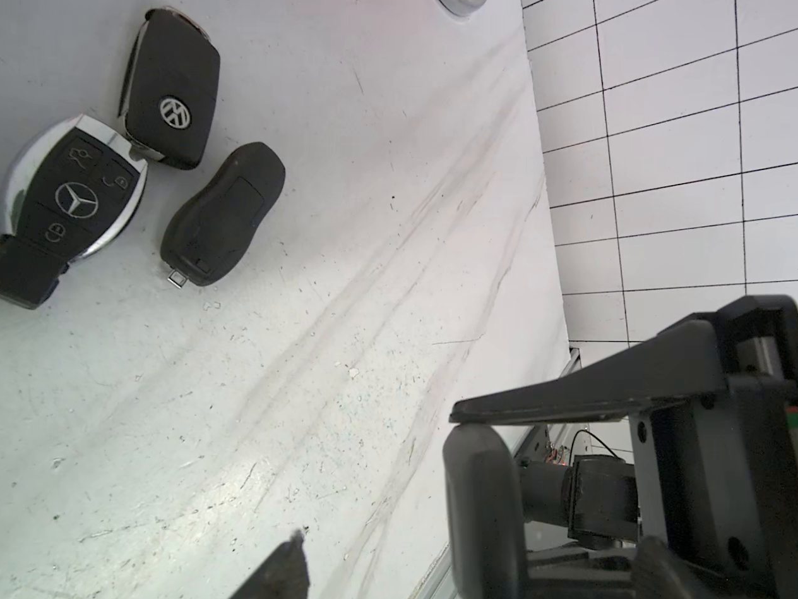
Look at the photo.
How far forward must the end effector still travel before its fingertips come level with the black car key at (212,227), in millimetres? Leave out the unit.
139
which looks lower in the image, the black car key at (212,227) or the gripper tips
the gripper tips
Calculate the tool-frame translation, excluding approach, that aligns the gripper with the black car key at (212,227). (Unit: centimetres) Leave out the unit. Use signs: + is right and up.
(-12.1, 3.1)
